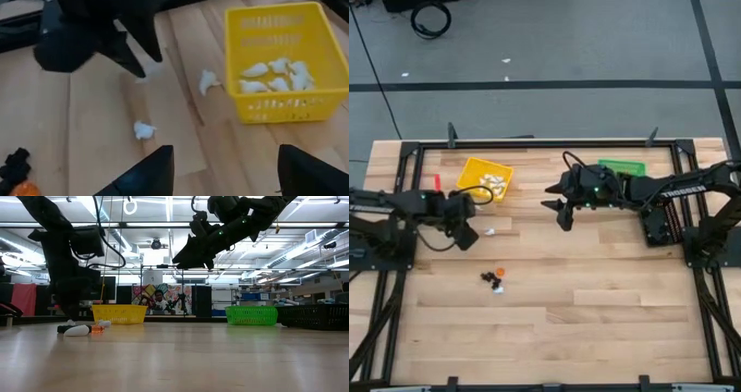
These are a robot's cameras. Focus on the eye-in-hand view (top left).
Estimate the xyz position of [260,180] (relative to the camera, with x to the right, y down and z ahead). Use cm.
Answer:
(7.8, 7.4, 27.2)

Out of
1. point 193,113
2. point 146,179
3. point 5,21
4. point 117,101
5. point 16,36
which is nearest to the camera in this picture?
point 146,179

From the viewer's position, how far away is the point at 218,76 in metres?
0.38

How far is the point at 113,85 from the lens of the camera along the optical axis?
1.310 feet

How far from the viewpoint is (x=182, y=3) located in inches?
20.02

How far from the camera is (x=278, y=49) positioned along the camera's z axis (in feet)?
1.26

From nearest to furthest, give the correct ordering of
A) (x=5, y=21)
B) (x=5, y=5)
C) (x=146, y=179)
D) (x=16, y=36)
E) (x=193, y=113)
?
(x=146, y=179)
(x=193, y=113)
(x=16, y=36)
(x=5, y=21)
(x=5, y=5)

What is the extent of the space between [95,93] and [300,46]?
262 millimetres

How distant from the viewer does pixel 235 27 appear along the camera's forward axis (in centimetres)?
37.6

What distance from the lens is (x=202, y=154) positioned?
0.992 ft

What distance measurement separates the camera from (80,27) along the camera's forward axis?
0.989 feet

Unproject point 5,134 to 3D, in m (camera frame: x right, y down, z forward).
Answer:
(-0.195, 0.042, 0.369)

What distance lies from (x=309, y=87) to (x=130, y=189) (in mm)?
304

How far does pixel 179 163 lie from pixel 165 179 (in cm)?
21.8

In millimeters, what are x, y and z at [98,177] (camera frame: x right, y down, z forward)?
(-74, 78, 305)

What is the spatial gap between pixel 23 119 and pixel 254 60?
291 mm

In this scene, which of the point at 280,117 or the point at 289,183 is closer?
the point at 289,183

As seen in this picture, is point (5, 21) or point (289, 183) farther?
point (5, 21)

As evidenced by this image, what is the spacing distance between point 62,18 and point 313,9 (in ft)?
0.91

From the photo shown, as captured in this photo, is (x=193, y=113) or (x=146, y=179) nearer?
(x=146, y=179)

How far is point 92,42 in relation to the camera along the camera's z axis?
0.30m

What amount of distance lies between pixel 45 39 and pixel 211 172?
0.20m

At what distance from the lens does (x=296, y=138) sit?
0.972 ft
